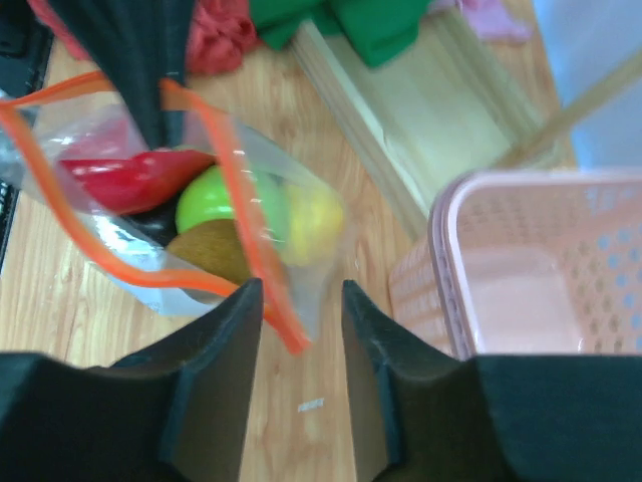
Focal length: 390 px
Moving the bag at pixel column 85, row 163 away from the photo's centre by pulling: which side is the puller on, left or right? left
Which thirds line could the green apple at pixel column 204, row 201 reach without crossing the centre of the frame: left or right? left
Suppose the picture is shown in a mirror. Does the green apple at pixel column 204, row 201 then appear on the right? yes
